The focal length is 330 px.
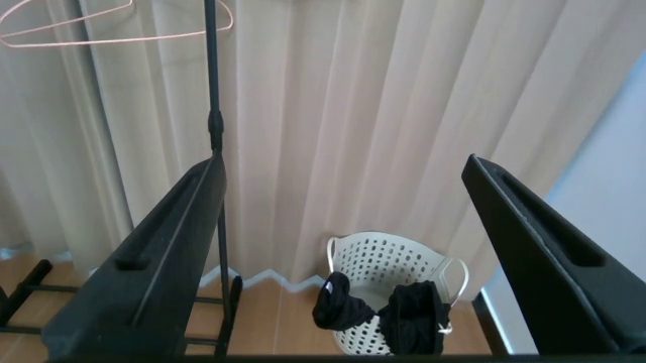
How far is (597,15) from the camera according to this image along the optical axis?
0.784 m

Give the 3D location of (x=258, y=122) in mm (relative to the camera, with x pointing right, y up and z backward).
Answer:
(-186, 179, -983)

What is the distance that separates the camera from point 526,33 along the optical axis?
80.6 cm

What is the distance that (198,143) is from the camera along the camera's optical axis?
102.6cm

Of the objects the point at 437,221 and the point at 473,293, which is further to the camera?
the point at 473,293

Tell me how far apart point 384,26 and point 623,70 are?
0.641 meters

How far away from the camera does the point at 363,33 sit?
0.825 m

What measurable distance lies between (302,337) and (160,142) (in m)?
0.853

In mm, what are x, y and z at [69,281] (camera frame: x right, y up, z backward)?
(-992, -391, -1272)

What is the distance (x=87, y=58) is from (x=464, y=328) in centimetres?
161.1

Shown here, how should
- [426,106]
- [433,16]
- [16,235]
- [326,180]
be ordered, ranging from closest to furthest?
[433,16] < [426,106] < [326,180] < [16,235]

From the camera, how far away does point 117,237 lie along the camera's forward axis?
1.248 metres

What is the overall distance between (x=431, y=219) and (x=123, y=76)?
42.64 inches

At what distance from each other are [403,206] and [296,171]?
0.403m

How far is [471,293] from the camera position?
1416mm

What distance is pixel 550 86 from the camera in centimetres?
88.4

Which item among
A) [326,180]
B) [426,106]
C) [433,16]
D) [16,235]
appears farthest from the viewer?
[16,235]

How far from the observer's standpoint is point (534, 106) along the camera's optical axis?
0.918 metres

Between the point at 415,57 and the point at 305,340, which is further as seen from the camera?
the point at 305,340

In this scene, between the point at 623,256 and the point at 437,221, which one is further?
the point at 437,221

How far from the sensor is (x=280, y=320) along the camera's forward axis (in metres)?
1.273

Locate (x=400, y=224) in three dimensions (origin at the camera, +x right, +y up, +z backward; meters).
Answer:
(0.295, -0.158, -1.230)

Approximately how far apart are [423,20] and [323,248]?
0.887 m
